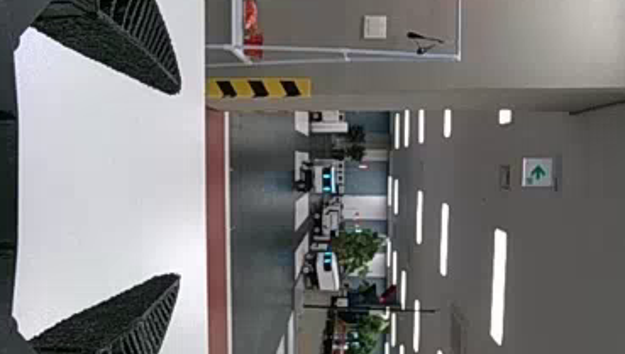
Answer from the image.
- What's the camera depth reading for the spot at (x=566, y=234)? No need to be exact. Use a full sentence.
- In this image, the depth of the spot at (x=566, y=234) is roughly 9 ft.
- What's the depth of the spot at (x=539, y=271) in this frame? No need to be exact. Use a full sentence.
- The camera depth at the spot at (x=539, y=271) is 10 ft.
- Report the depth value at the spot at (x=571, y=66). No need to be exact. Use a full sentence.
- The spot at (x=571, y=66) sits 6 ft from the camera.
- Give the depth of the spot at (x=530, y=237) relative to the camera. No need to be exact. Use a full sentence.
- Seen from the camera, the spot at (x=530, y=237) lies at a depth of 11 ft.
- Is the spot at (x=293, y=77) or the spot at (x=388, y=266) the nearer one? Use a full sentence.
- In the depth comparison of the spot at (x=293, y=77) and the spot at (x=388, y=266), the closer one is the spot at (x=293, y=77).
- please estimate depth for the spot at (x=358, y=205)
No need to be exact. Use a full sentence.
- The camera depth at the spot at (x=358, y=205) is 28 ft.
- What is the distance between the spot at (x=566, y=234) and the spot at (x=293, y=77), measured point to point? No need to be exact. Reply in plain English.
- Straight-line distance, the spot at (x=566, y=234) to the spot at (x=293, y=77): 8 ft.
